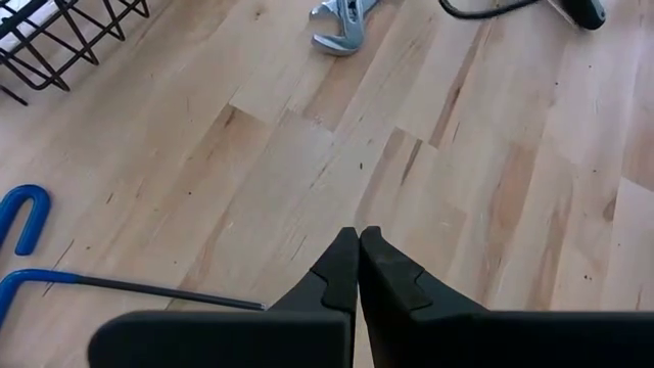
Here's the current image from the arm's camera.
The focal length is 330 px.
What's the z-distance of pixel (615,143) from the camera? Roughly is fine. 13 inches
Pixel (99,203) or pixel (456,33): which one is nearer the camera? Pixel (99,203)
Depth of pixel (481,37) from the viewer? Roughly is fine. 13 inches
Determine whether pixel (384,23) or pixel (122,330) is closer to the camera. Pixel (122,330)
What's the depth to pixel (452,129)? Roughly is fine. 12 inches
How far is it from pixel (615,143) over to pixel (122,330)? Roughly is fine. 17 inches
